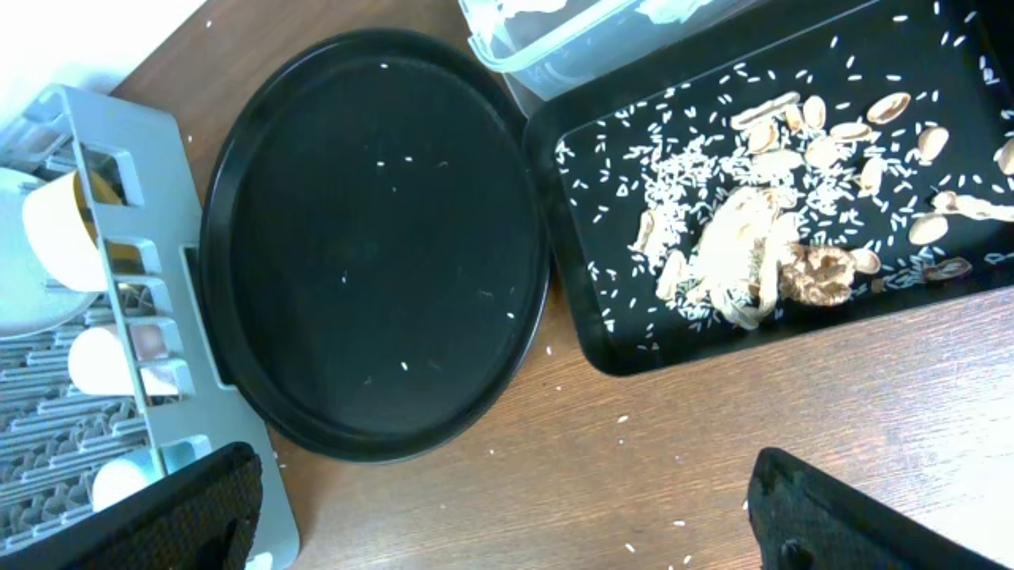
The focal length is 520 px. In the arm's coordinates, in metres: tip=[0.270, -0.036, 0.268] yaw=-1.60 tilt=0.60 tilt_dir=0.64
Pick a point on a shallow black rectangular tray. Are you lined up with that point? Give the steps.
Shallow black rectangular tray: pixel (647, 330)
Where the gripper would land if lowered straight down: (663, 350)
Gap right in the image: about -0.010 m
Gap up in the image: about 0.014 m
Image right, in the arm's axes = (cos(yaw), sin(yaw)) = (cos(-1.60), sin(-1.60)) = (-0.029, -1.000)
Image up, in the arm's axes = (-sin(yaw), cos(yaw)) = (1.000, -0.029)
Move = gap right * image right + gap up * image up = -0.010 * (-0.029, -1.000) + 0.014 * (1.000, -0.029) = (0.014, 0.010) m
Target = tip + move = (0.270, -0.036) + (0.014, 0.010) = (0.284, -0.026) m
Length of the move = sqrt(0.014^2 + 0.010^2) = 0.017 m
Lined up (within 0.02 m)? 0.017 < 0.02, so yes
